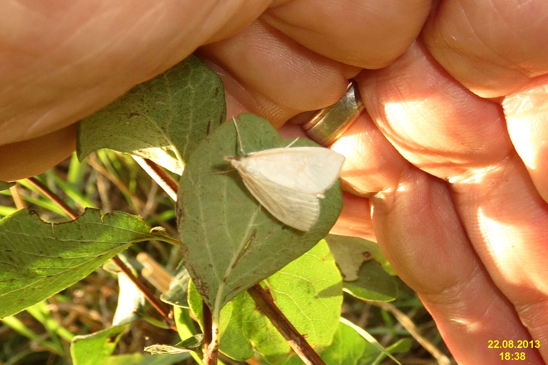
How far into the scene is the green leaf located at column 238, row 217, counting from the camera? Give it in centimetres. The estimated depth of the green leaf located at column 238, row 217 from the camera is 13.1 centimetres.
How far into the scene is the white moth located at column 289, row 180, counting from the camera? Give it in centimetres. The estimated depth of the white moth located at column 289, row 180 from the camera is 14.7 centimetres.
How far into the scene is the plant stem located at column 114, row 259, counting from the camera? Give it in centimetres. The estimated depth of the plant stem located at column 114, row 259 from the camera is 17.1 centimetres.
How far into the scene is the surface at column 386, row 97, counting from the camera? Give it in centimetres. The estimated depth of the surface at column 386, row 97 from the camera is 18.9 centimetres.
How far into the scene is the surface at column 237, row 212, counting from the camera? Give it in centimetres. The estimated depth of the surface at column 237, row 212 from the camera is 13.1 centimetres.
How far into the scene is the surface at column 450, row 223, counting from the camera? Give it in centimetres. The estimated depth of the surface at column 450, row 223 from the camera is 21.9 centimetres.
